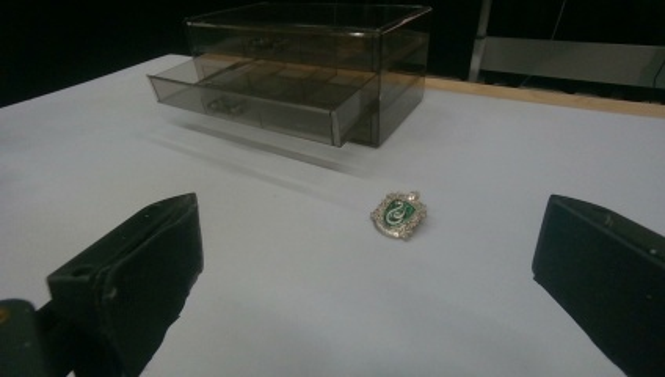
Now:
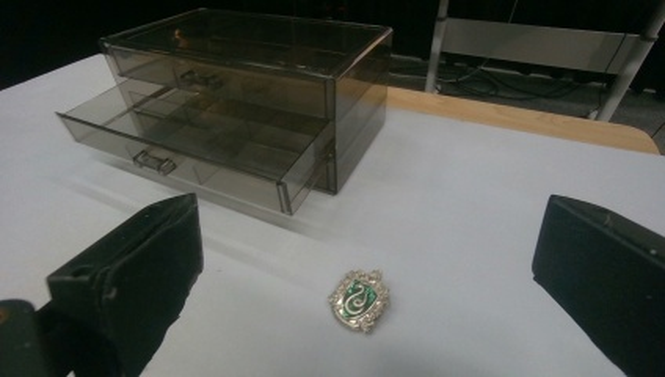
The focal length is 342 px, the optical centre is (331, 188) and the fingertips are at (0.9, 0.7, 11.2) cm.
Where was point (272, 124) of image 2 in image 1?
[324, 84]
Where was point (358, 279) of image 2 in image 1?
[397, 198]
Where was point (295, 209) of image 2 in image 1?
[343, 142]
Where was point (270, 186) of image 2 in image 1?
[324, 114]
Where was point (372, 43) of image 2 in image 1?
[414, 15]
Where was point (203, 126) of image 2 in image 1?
[263, 91]
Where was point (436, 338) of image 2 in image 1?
[469, 247]
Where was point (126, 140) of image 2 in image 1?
[203, 91]
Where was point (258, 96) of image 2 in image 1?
[313, 57]
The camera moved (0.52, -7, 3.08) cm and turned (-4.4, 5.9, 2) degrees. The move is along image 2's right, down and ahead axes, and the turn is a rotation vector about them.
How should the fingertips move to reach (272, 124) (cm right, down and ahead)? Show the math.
Same point in image 1: (324, 84)
Lens distortion: small
With the camera's turn undone = (324, 84) rotated by (4.4, -5.9, -2) degrees = (284, 55)
Shift in y = 55 - 124 = -69 px
Pixels from centre = 55 - 188 = -133 px
Depth = (focal length · move down - pixels from centre · move ahead) / shift = (342 · (-7) - (-133) · 3.08) / (-69) = (-2394 - (-409.64)) / (-69) = -1984.36 / (-69) = 28.8 cm
Right of the camera = (x - centre x) · depth / focal length = (272 - 331) · 28.8 / 342 = -5.0 cm
Down from the camera = (y - centre y) · depth / focal length = (124 - 188) · 28.8 / 342 = -5.4 cm
From the fingertips = (right, down, depth) - fingertips = (-5.0, -5.4, 28.8) - (0.9, 0.7, 11.2) = (-5.9, -6.1, 17.6) cm
If I closed now, would that point be between the fingertips? no
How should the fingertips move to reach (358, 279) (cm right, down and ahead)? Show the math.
Same point in image 1: (397, 198)
Lens distortion: small
With the camera's turn undone = (397, 198) rotated by (4.4, -5.9, -2) degrees = (361, 170)
Shift in y = 170 - 279 = -109 px
Pixels from centre = 170 - 188 = -18 px
Depth = (focal length · move down - pixels from centre · move ahead) / shift = (342 · (-7) - (-18) · 3.08) / (-109) = (-2394 - (-55.44)) / (-109) = -2338.56 / (-109) = 21.5 cm
Right of the camera = (x - centre x) · depth / focal length = (358 - 331) · 21.5 / 342 = 1.7 cm
Down from the camera = (y - centre y) · depth / focal length = (279 - 188) · 21.5 / 342 = 5.7 cm
From the fingertips = (right, down, depth) - fingertips = (1.7, 5.7, 21.5) - (0.9, 0.7, 11.2) = (0.8, 5.0, 10.3) cm
If I closed now, would that point be between the fingertips? no
